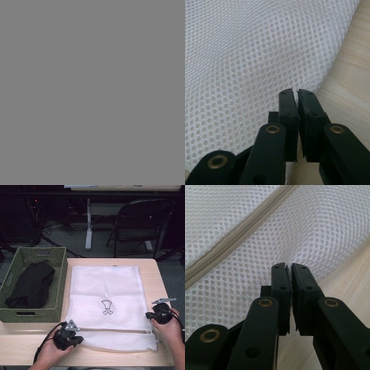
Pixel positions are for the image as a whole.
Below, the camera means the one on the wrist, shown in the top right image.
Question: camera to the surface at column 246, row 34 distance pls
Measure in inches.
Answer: 5.3 inches.

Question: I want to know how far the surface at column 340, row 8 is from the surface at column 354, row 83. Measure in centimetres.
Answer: 6.6 centimetres.

